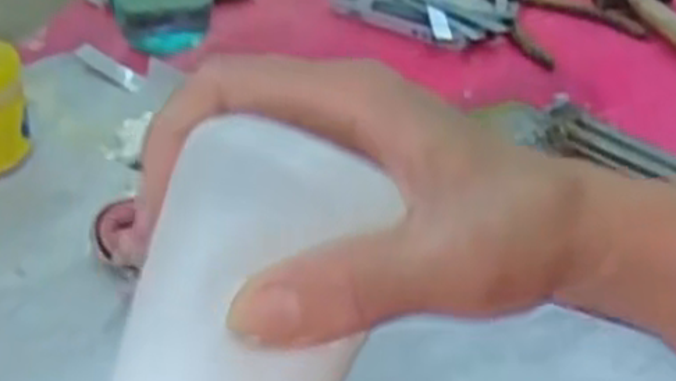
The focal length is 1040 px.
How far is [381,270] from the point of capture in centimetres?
26.0

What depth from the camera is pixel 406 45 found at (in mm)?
809

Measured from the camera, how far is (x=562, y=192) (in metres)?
0.29

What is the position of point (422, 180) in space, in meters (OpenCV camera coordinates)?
(0.022, -0.003, 0.275)

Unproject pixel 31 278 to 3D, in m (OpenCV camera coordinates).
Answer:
(-0.165, 0.047, 0.569)

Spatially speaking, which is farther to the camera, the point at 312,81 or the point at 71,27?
the point at 71,27

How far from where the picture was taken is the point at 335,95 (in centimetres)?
28.8

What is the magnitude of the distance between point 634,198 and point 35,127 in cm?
48.5

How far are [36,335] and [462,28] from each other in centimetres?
41.7

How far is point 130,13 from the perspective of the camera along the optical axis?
0.83 metres

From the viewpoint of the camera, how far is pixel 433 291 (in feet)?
0.86

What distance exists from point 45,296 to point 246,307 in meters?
0.33

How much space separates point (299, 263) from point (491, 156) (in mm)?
64

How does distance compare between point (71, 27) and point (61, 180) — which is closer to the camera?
point (61, 180)

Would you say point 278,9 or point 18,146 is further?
point 278,9

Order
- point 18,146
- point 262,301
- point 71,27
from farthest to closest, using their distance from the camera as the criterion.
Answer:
1. point 71,27
2. point 18,146
3. point 262,301

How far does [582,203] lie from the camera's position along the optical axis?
296mm

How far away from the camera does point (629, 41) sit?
0.79m

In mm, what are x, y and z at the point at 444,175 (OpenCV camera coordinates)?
(28, -4, 276)

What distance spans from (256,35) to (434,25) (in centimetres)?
14.5

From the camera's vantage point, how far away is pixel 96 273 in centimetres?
56.6

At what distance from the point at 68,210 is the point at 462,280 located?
0.40 m

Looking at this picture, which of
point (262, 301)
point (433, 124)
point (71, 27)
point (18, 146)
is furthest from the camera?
point (71, 27)
